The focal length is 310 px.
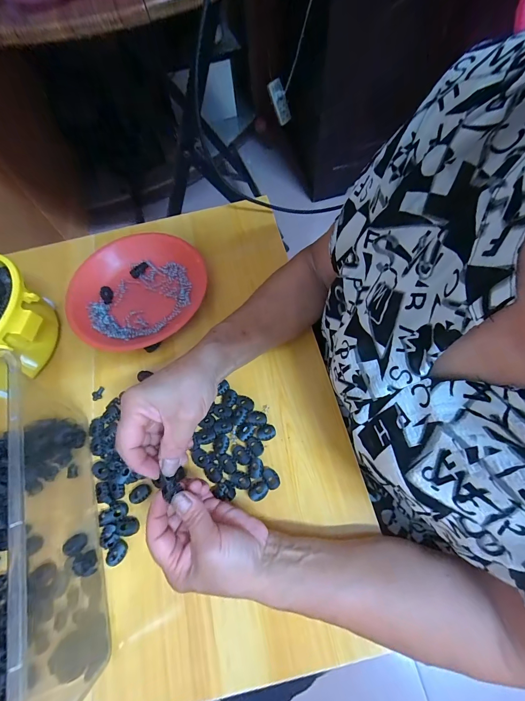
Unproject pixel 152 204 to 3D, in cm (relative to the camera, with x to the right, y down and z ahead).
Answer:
(-46.9, -62.2, 133.8)

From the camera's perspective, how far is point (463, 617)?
0.243m

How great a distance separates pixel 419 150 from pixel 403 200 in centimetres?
3.4

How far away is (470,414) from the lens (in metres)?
0.202

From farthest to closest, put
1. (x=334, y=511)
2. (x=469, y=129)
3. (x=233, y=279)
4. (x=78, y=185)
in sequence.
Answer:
(x=78, y=185), (x=233, y=279), (x=334, y=511), (x=469, y=129)

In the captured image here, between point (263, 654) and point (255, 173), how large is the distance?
1475mm

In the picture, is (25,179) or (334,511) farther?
(25,179)

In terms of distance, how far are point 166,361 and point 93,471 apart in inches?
6.06

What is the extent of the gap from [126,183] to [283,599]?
1393mm

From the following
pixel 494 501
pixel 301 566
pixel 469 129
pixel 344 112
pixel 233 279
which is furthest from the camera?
pixel 344 112

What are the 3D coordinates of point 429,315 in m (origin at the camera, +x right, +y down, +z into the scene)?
(0.113, -0.024, 0.212)

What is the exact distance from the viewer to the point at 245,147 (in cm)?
133.7

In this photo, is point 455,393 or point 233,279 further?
point 233,279

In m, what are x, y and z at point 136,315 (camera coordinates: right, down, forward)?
(-0.180, -0.049, 0.445)

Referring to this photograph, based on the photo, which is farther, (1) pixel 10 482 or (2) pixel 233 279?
(2) pixel 233 279

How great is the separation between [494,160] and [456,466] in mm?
185

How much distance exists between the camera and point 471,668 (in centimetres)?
23.7

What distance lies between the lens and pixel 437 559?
0.906ft

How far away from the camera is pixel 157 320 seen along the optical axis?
440 mm

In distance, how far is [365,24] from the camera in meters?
0.749

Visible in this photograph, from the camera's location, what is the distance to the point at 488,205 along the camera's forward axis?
0.169 metres

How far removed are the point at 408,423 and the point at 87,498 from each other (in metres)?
0.346

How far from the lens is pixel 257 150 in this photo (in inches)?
52.82
